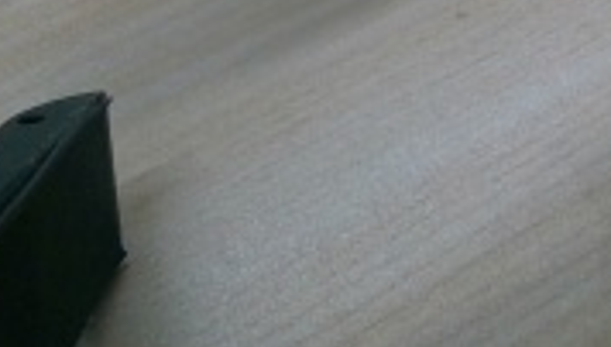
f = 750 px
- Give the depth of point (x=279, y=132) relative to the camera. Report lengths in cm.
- 11.3 centimeters
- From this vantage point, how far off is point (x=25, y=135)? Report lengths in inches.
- 3.1 inches
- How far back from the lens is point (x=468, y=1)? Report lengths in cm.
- 12.0 centimeters
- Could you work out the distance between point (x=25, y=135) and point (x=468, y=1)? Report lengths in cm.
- 7.4 centimeters
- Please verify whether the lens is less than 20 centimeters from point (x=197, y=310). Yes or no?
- yes
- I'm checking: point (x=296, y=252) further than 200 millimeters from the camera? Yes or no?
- no
